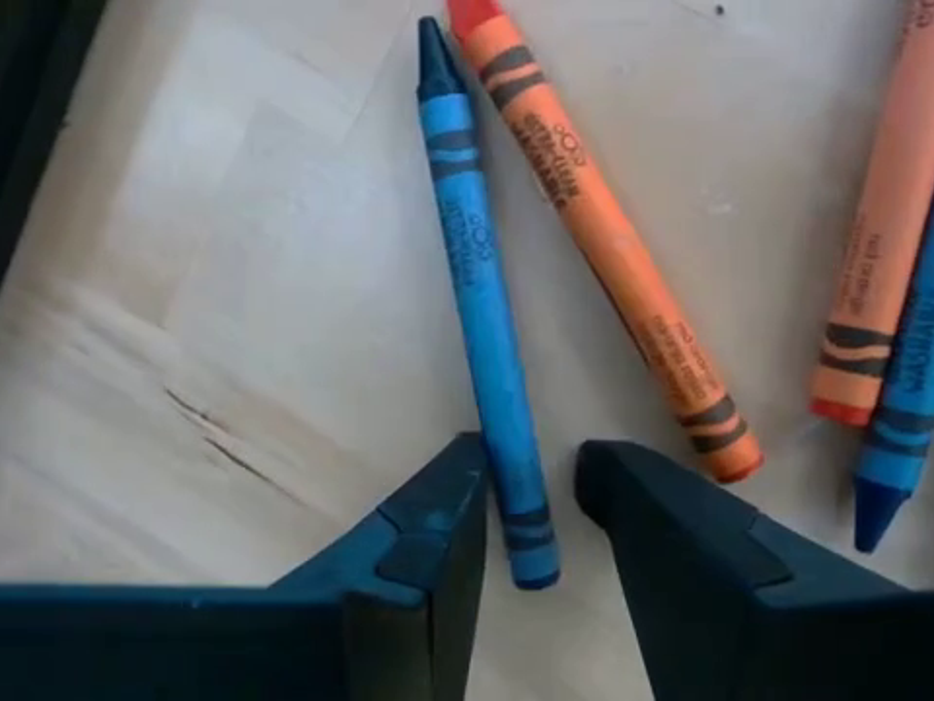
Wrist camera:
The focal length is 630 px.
How far are the gripper fingertips from the blue crayon at (x=929, y=310)?
A. 6.0 centimetres B. 11.7 centimetres C. 22.9 centimetres D. 44.8 centimetres

A

tool tip to the orange crayon at (x=526, y=100), in tool frame
A. left 0.6 centimetres, then down 5.9 centimetres, then forward 0.3 centimetres B. left 0.6 centimetres, then up 5.9 centimetres, then forward 0.3 centimetres

B

